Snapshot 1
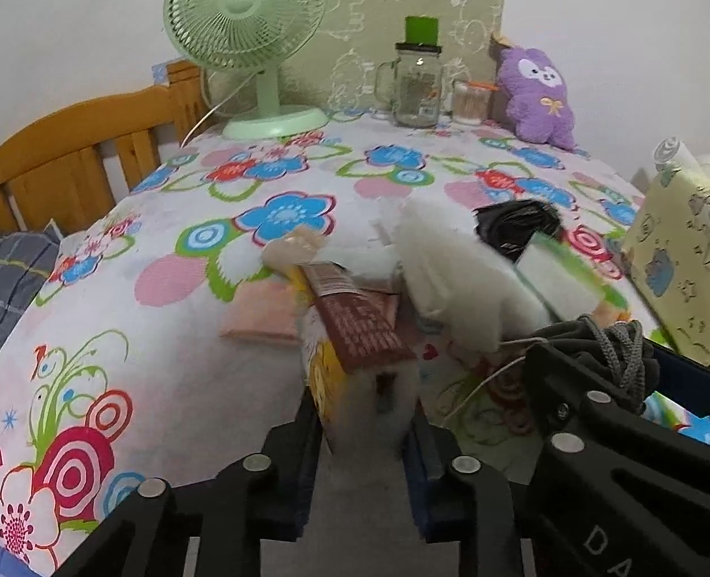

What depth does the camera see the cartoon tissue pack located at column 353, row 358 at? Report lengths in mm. 82 millimeters.
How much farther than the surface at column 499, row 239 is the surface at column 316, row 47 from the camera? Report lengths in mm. 350 millimeters.
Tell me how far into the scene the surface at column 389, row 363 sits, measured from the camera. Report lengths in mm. 81 millimeters.
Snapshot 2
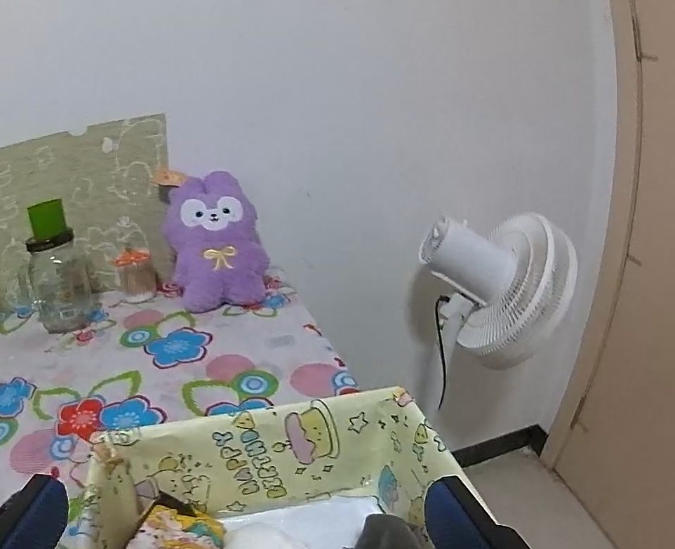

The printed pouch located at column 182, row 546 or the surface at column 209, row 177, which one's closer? The printed pouch located at column 182, row 546.
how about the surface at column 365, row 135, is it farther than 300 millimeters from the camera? Yes.
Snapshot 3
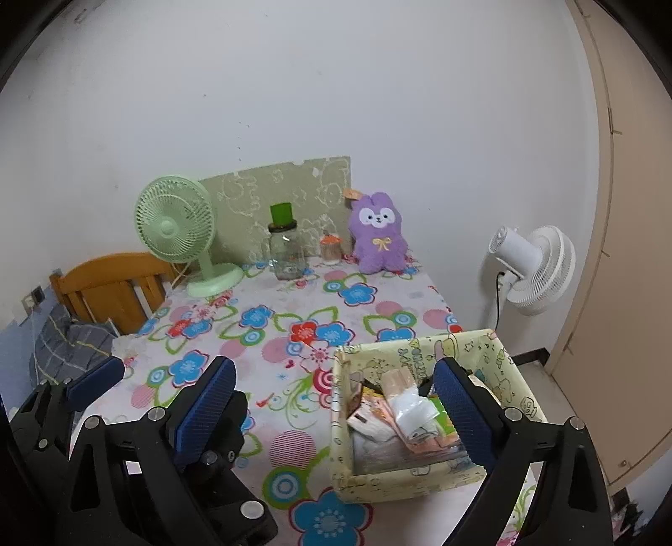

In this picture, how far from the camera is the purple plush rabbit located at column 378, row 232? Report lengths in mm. 614 millimeters.
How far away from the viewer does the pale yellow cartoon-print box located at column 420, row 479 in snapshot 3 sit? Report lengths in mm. 146 millimeters.
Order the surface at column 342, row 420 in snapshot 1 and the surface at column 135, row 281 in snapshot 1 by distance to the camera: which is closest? The surface at column 342, row 420 in snapshot 1.
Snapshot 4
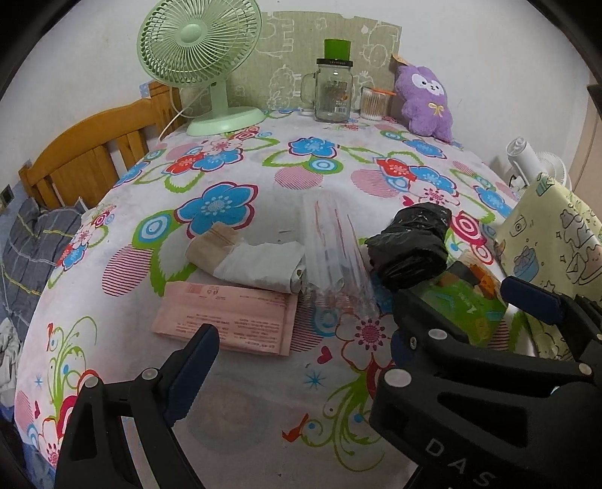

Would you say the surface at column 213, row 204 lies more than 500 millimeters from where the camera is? No.
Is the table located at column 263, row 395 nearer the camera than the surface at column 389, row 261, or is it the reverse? The table located at column 263, row 395.
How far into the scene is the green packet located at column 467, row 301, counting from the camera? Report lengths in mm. 110 millimeters.
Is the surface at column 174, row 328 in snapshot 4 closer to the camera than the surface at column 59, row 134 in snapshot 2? Yes.
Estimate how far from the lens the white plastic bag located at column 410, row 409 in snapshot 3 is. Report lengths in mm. 215 millimeters.
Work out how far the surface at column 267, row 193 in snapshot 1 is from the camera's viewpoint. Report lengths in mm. 311 millimeters.
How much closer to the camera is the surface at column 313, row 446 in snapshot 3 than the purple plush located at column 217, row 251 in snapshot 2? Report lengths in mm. 311 millimeters.
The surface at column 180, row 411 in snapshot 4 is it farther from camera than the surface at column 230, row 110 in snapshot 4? No.
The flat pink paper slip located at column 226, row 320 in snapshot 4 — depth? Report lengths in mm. 124 millimeters.
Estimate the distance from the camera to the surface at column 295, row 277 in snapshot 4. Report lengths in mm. 129 millimeters.
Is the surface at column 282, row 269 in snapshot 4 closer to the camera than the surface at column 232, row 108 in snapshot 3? Yes.
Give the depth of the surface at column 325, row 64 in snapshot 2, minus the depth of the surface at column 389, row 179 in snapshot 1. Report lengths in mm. 342 millimeters.
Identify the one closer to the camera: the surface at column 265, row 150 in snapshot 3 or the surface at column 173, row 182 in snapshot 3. The surface at column 173, row 182 in snapshot 3.
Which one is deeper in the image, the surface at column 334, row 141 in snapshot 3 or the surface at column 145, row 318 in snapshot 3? The surface at column 145, row 318 in snapshot 3.
